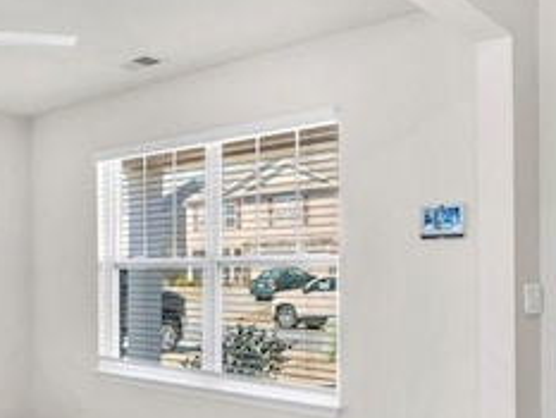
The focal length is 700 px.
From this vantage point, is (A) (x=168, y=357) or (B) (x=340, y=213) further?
(A) (x=168, y=357)

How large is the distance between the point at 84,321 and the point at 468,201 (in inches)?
110

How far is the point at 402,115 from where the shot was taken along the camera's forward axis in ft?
11.9

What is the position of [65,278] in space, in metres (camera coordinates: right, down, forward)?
(-1.59, 0.52, 5.04)

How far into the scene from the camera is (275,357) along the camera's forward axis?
403 cm

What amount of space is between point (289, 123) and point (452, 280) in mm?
1204

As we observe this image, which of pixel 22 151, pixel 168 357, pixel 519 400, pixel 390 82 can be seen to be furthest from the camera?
pixel 22 151

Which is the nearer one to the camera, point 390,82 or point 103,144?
point 390,82

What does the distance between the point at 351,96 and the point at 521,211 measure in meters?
1.10

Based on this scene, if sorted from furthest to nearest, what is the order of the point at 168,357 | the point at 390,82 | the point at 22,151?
the point at 22,151
the point at 168,357
the point at 390,82

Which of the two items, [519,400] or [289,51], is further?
[289,51]

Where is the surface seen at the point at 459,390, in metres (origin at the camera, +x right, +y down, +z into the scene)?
(0.79, 0.84, 3.36)

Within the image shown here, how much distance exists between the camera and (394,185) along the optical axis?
362 cm

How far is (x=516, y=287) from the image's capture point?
296 centimetres

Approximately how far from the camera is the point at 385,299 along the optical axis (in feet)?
11.8

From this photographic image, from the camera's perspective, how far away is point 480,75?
3.08 metres

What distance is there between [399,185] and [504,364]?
103 centimetres

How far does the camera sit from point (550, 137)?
3235 mm

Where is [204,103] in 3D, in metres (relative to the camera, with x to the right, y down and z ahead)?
(-0.47, -0.63, 4.33)

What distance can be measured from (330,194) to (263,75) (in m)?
0.80

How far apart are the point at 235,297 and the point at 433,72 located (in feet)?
5.35

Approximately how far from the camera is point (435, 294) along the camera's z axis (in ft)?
11.4

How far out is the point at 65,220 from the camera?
16.6 ft
